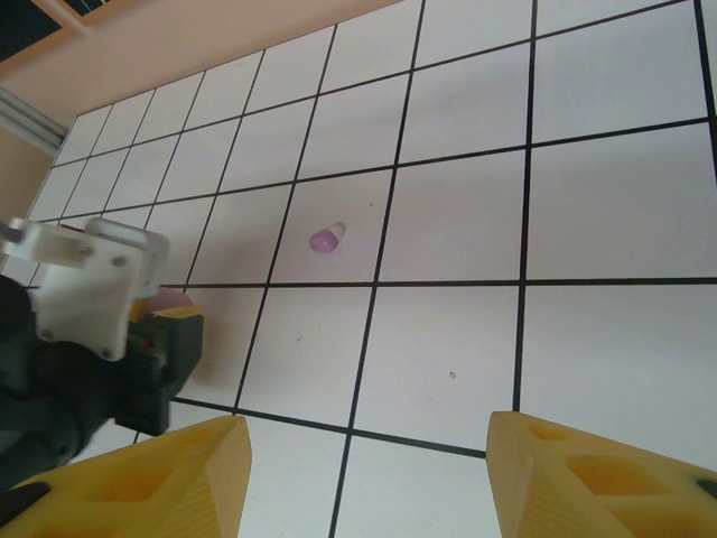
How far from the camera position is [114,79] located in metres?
0.620

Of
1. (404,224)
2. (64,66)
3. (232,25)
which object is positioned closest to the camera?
(404,224)

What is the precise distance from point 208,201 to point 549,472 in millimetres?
437

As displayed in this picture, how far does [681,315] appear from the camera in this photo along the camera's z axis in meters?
0.221

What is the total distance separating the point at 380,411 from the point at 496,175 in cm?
17.6

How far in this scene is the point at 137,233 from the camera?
253 millimetres

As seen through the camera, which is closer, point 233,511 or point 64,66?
point 233,511

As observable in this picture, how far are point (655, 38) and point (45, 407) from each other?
0.414 meters

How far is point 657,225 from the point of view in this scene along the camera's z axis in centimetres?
24.3

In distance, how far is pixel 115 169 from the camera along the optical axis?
1.883 feet

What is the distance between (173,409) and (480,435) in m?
0.248

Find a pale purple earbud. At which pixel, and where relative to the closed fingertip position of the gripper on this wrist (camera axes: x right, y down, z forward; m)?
(326, 238), offset (-0.026, -0.061, 0.245)

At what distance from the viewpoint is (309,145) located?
0.409m

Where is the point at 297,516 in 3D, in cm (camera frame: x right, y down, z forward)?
(-3.8, 15.1, 27.4)

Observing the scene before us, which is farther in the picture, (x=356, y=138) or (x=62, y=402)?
(x=356, y=138)

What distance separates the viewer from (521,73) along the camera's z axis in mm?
327

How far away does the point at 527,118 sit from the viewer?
0.310m

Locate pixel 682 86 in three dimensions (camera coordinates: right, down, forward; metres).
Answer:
(0.197, -0.114, 0.266)
